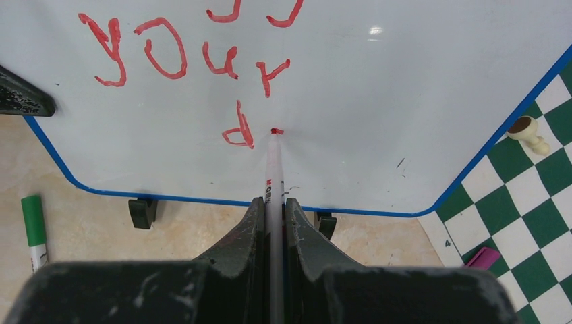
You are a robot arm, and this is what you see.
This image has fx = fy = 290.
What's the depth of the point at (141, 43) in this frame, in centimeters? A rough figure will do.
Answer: 14 centimeters
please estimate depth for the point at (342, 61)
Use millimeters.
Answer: 146 millimeters
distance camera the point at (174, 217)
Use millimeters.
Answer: 260 millimeters
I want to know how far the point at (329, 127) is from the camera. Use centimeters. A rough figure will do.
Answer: 18 centimeters
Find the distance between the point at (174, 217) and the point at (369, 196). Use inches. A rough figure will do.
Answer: 7 inches
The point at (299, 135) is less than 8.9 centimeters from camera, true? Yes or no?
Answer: no
